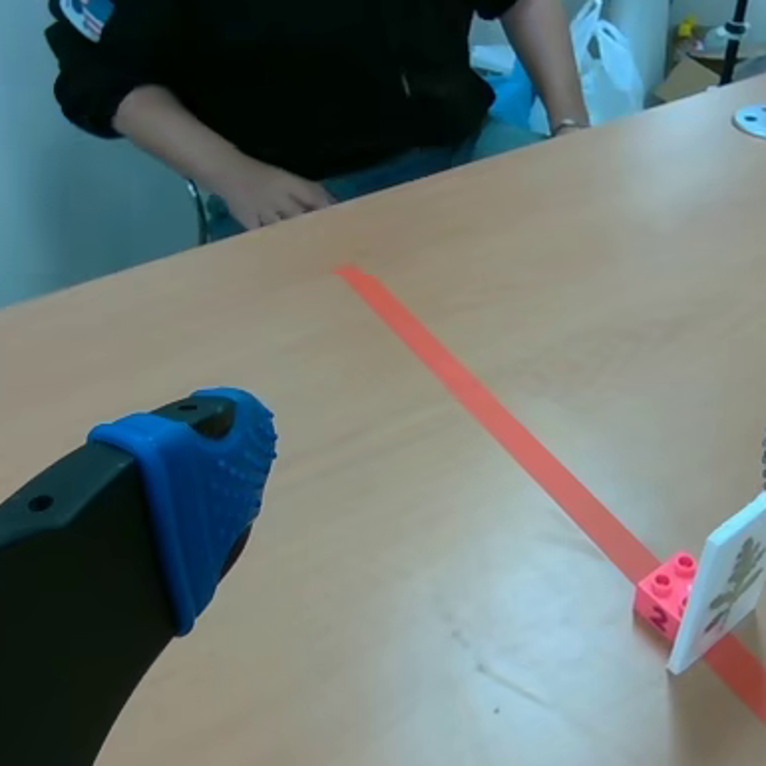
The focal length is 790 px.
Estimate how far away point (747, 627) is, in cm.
36.0
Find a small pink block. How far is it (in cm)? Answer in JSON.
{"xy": [665, 591], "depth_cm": 35.2}
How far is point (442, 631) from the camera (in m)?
0.363
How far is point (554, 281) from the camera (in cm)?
57.8
